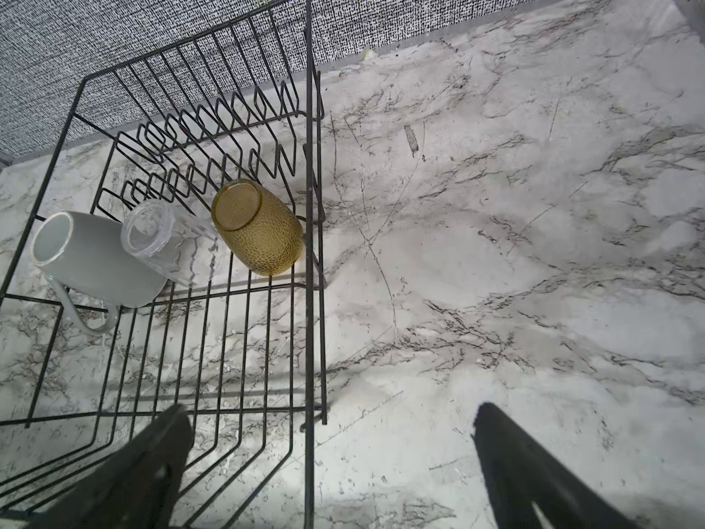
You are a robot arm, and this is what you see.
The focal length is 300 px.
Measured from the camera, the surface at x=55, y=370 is 369 mm away.
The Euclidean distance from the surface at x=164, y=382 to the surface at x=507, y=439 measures 365 mm.
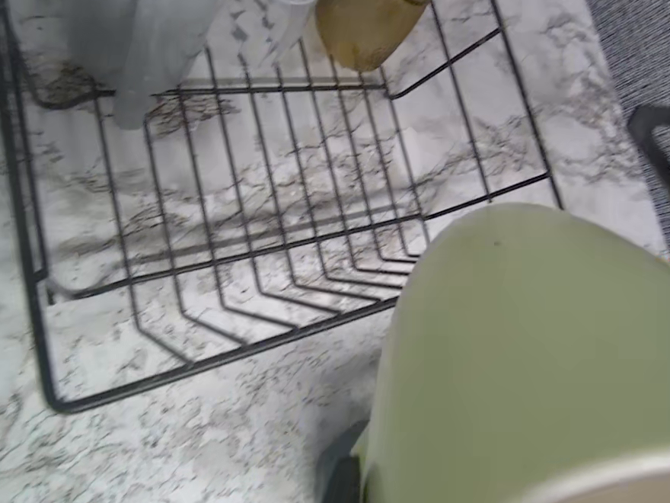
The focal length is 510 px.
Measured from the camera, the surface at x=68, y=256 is 312 mm away.
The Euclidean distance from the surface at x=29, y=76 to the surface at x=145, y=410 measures 202 mm.
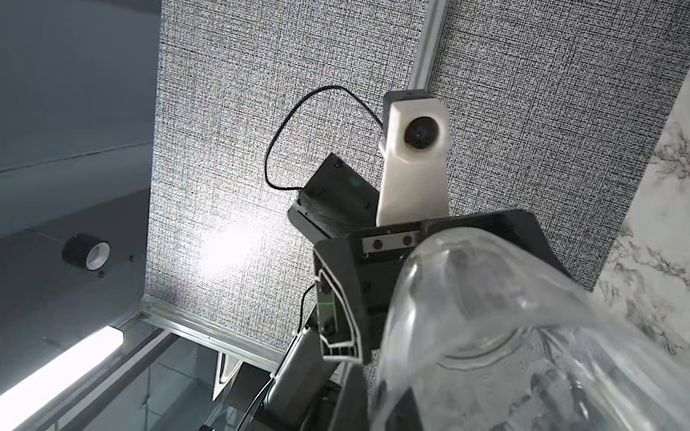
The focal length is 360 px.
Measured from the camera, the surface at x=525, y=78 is 606 mm away.
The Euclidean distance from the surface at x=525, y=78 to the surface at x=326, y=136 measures 402 mm.
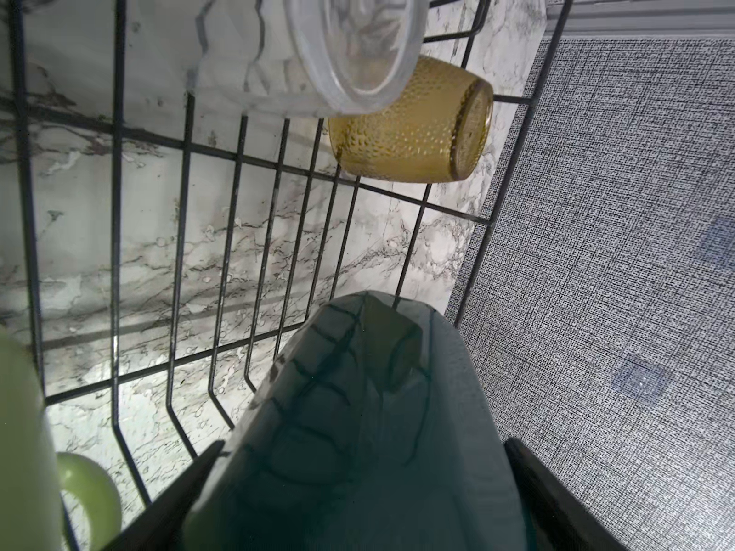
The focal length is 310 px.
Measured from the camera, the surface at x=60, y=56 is 107 mm away.
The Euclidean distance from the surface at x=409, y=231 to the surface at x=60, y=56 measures 325 mm.
